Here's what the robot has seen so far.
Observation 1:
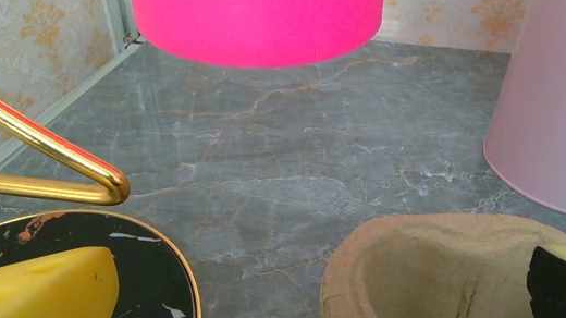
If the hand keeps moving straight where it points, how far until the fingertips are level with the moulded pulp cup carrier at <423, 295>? About 4.1 cm
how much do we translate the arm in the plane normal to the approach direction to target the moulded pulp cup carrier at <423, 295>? 4.0 cm right; 5.5 cm down
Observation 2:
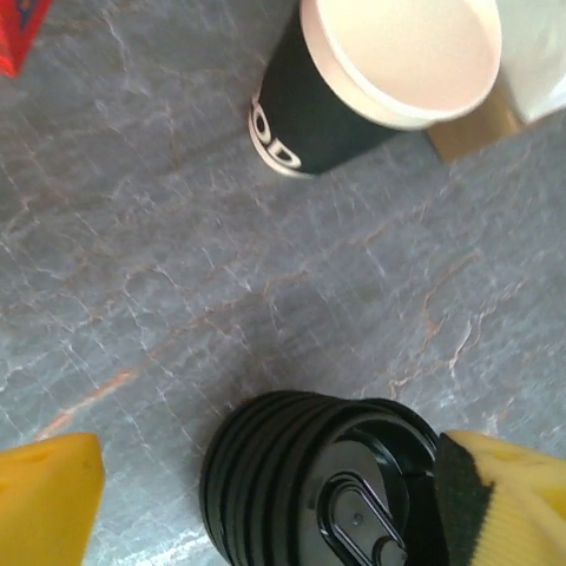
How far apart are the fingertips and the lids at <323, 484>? About 9.8 cm
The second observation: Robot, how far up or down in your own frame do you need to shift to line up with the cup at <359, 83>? 6.5 cm up
